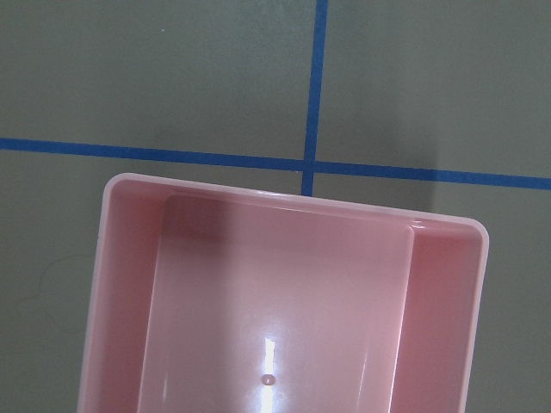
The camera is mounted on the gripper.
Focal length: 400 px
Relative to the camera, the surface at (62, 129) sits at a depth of 14 inches.
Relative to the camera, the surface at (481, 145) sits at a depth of 14 inches.
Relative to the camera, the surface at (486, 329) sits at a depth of 14 inches.
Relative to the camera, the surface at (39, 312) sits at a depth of 14 inches.
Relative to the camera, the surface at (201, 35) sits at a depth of 14 inches.
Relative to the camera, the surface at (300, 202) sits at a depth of 10 inches.
